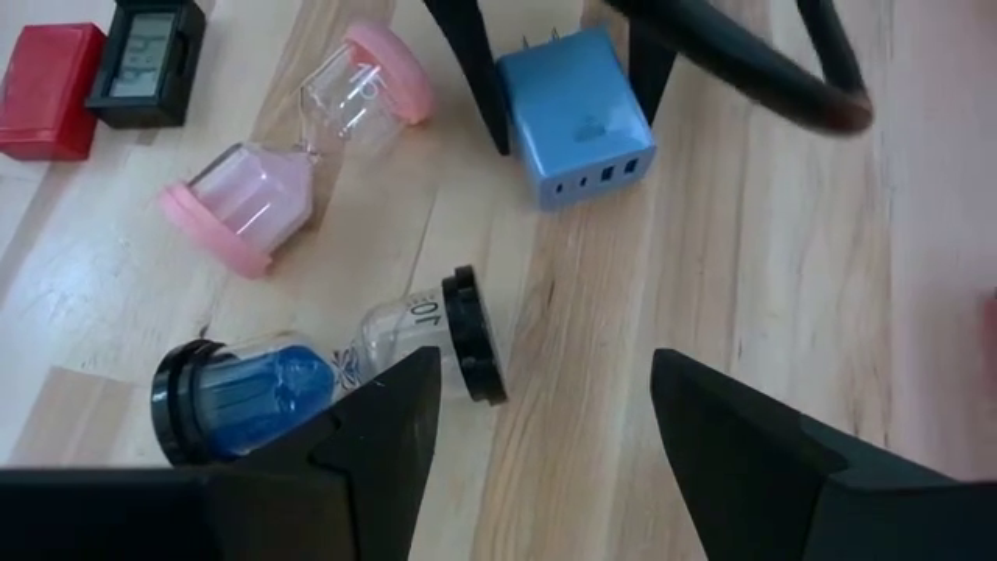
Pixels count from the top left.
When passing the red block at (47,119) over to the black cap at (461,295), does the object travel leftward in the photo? no
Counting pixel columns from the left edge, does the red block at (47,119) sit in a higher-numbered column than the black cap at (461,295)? no
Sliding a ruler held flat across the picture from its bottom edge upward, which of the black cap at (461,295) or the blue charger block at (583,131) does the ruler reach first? the black cap
